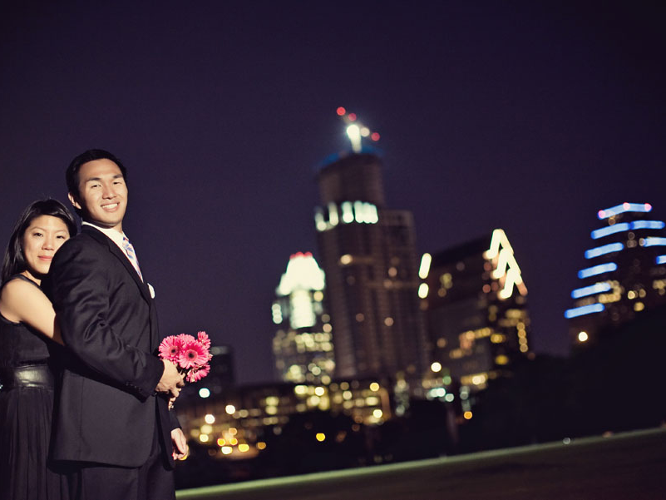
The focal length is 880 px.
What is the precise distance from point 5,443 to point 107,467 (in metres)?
0.67

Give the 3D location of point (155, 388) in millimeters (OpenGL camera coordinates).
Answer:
(-698, -544, -3481)

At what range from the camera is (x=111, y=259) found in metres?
3.45

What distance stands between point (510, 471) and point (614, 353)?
33642 mm

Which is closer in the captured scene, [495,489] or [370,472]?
[495,489]

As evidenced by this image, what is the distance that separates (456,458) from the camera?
30.8 meters

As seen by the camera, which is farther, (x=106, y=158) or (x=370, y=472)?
(x=370, y=472)

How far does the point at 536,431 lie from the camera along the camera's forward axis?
51.2 metres

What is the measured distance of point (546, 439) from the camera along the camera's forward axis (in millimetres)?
47340

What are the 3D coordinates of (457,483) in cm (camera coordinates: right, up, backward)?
(187, -351, -1328)

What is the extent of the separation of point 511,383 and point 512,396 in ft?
6.52

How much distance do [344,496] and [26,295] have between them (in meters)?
11.3

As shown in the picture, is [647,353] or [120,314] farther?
[647,353]

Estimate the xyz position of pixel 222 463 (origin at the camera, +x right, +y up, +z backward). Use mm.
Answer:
(-6620, -12791, -52891)

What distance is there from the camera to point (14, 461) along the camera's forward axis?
3696 mm

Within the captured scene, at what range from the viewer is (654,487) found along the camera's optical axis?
7.90 metres

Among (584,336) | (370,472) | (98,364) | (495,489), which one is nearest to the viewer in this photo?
(98,364)

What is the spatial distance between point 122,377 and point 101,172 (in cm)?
92

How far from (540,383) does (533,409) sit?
167 centimetres

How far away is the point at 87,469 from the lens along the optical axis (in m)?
3.33

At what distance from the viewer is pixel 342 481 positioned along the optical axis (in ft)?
73.5

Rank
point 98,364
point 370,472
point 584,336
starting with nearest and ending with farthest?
point 98,364
point 370,472
point 584,336

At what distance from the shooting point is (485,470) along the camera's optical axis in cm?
1602
